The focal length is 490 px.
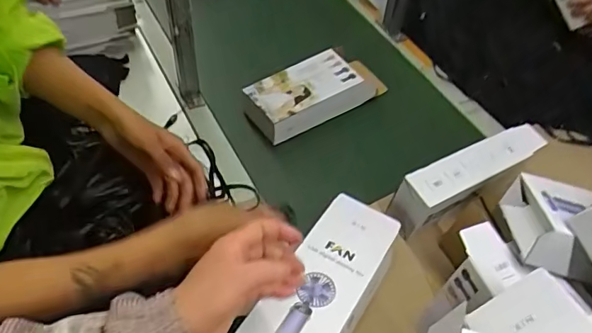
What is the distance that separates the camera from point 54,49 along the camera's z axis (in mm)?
585

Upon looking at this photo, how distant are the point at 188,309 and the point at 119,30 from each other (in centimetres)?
66.1

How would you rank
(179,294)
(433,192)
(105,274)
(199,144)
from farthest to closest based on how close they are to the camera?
(199,144), (433,192), (105,274), (179,294)

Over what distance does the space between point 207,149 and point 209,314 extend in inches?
17.81

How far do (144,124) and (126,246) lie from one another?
16.7 centimetres

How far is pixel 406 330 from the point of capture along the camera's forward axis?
650 millimetres

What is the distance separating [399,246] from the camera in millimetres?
674

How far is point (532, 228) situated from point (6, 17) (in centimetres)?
64.2

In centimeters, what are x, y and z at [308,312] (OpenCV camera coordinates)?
(1.4, 16.4, 55.6)

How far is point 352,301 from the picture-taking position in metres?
0.56

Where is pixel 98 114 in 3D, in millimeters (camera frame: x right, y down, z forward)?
(-229, -61, 575)

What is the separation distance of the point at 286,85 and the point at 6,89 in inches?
16.69

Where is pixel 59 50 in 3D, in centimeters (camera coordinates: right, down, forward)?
(-28.2, -13.8, 58.8)

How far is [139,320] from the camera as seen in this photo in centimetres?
36.7

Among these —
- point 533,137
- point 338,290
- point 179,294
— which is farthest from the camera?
point 533,137

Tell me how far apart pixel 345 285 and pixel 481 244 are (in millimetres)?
167

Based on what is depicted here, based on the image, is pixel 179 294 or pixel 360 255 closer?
pixel 179 294

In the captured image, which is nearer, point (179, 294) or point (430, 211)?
point (179, 294)

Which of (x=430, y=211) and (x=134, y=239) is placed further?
(x=430, y=211)

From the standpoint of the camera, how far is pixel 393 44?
991mm

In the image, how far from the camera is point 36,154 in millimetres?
613

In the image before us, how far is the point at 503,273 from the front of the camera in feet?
1.84

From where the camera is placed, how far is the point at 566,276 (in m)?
0.55
